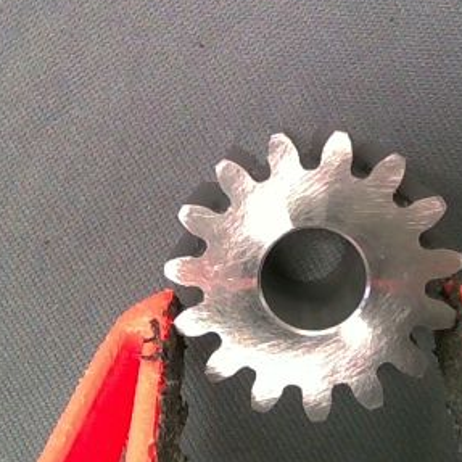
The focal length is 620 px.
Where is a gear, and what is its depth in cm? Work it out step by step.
Pixel: (324, 197)
Endpoints: (283, 136), (339, 384)
Apparent span = sqrt((339 - 283)^2 + (384 - 136)^2) = 254 px
Physical span: about 3.5 cm
Depth = focal length * physical span / apparent span = 620 * 3.5 / 254 = 8.5 cm
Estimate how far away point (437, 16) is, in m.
0.11
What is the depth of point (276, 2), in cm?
10.7
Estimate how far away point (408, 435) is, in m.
0.11
